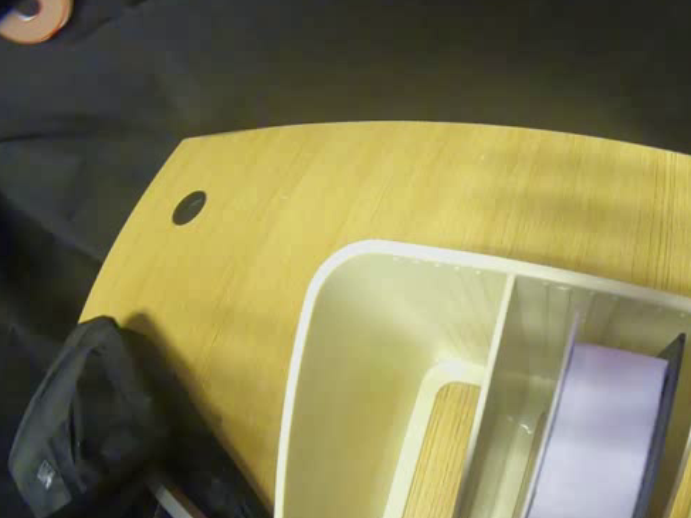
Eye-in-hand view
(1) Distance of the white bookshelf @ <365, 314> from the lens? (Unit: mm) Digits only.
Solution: 234
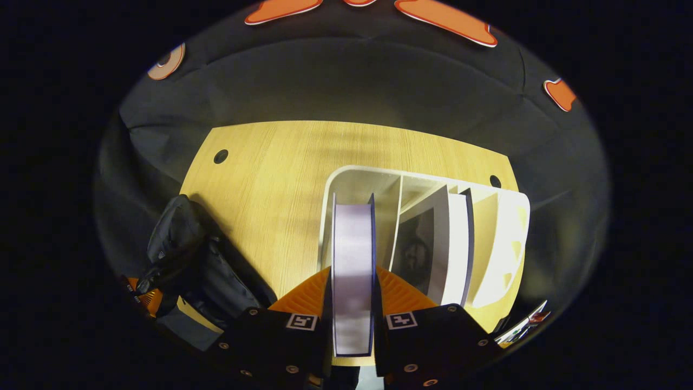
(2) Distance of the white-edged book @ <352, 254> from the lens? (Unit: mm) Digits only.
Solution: 131
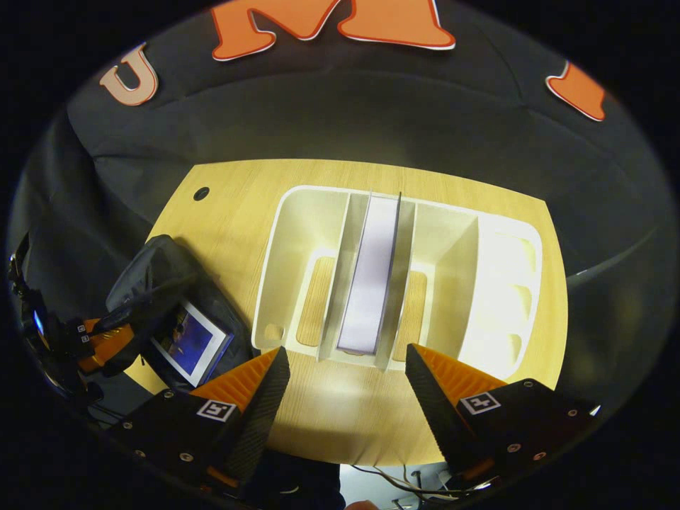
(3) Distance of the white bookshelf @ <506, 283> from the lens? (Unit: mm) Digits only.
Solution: 216
